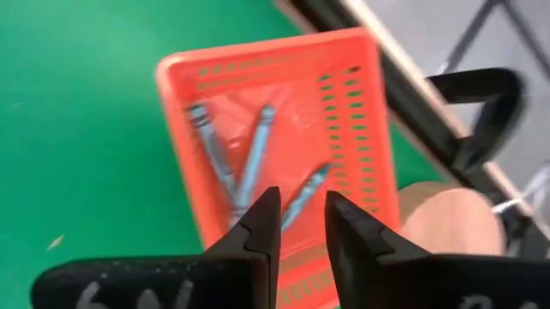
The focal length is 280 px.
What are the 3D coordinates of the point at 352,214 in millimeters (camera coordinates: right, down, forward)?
(22, 17, 81)

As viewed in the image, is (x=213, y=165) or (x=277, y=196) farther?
(x=213, y=165)

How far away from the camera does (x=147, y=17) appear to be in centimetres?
18.5

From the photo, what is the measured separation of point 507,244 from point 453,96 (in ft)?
0.55

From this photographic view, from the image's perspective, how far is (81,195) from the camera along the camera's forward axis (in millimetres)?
178

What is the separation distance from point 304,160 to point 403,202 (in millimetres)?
92

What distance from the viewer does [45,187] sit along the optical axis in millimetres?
172

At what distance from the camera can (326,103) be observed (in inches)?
7.78

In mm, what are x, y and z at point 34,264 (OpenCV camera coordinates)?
(-151, 68, 171)

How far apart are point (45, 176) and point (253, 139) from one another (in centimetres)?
13.2

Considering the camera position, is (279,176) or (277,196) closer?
(277,196)

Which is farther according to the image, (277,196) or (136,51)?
(136,51)

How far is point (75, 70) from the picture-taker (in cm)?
17.5

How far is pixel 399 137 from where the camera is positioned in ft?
0.79

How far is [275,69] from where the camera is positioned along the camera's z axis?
165 mm

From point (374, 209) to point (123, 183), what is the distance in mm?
168

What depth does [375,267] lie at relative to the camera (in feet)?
0.20

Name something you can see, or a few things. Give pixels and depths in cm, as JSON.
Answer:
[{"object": "orange tray", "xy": [275, 86], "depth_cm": 19.2}]
